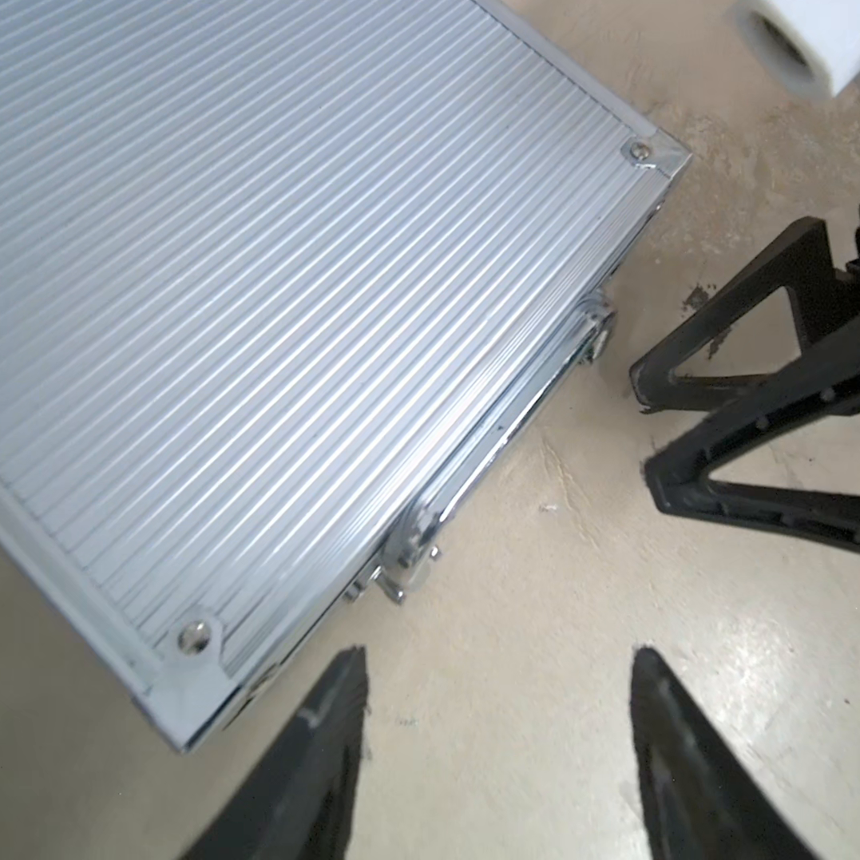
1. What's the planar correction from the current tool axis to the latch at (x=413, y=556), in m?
Left by 0.025 m and down by 0.022 m.
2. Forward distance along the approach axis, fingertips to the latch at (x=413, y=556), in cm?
4.8 cm.
